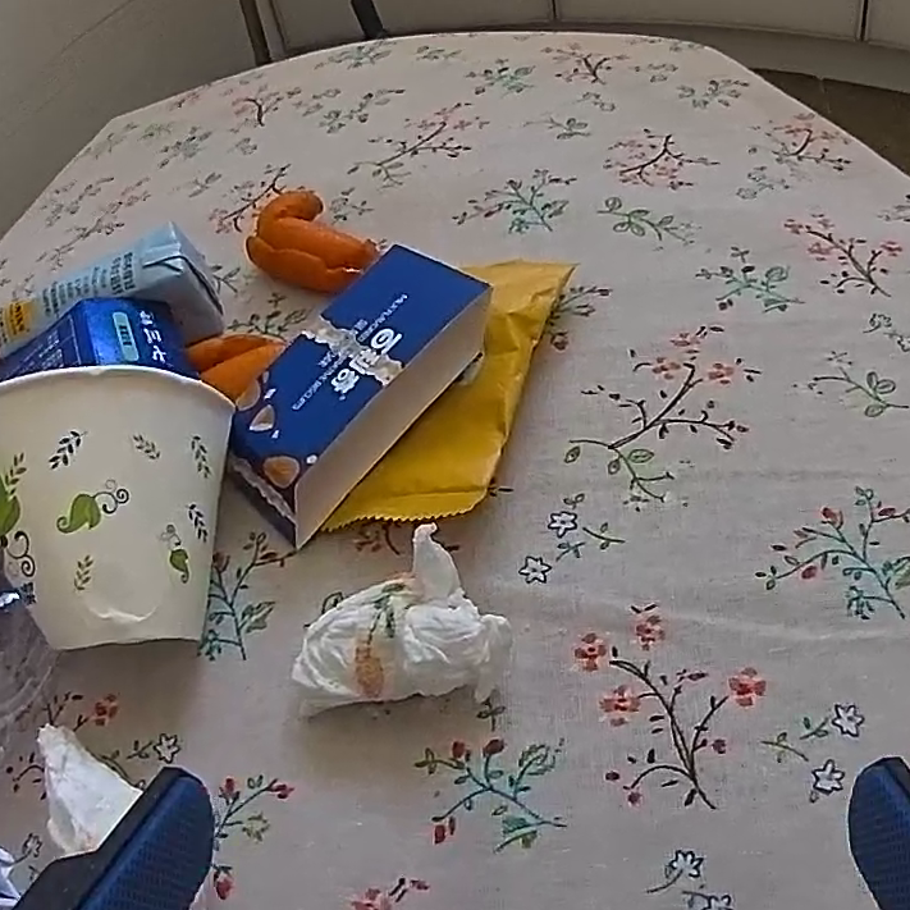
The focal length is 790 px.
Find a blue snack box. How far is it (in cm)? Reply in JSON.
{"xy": [401, 335], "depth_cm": 24.8}
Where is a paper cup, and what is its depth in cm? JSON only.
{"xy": [101, 463], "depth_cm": 20.3}
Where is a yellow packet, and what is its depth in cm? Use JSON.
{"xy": [443, 463], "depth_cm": 24.6}
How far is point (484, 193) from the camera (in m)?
0.342
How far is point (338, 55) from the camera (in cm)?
43.7
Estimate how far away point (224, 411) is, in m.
0.247
